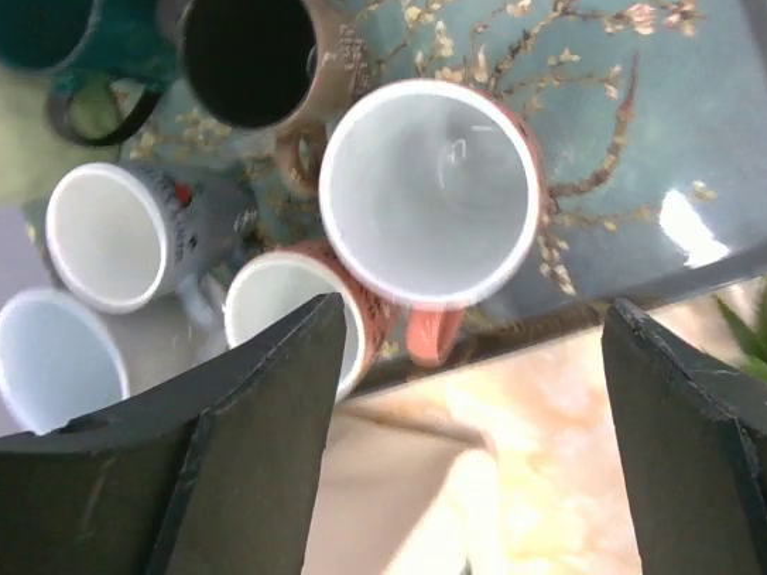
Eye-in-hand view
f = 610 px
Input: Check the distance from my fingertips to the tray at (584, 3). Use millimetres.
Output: I'd put it at 200 millimetres.
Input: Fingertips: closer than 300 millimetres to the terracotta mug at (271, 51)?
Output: yes
